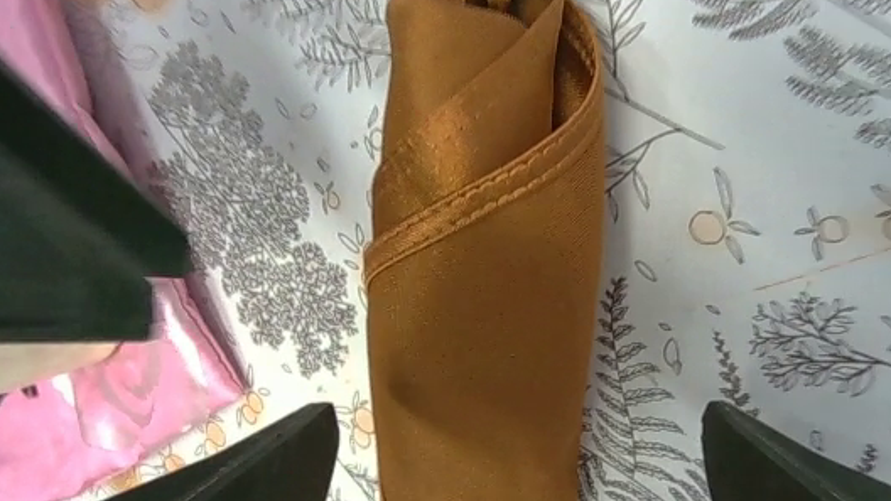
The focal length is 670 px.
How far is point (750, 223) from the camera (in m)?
0.15
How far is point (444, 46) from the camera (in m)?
0.14
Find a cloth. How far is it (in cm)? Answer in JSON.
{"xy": [765, 51], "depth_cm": 14.3}
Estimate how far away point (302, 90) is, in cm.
21.3
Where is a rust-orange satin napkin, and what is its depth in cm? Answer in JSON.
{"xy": [483, 257], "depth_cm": 14.8}
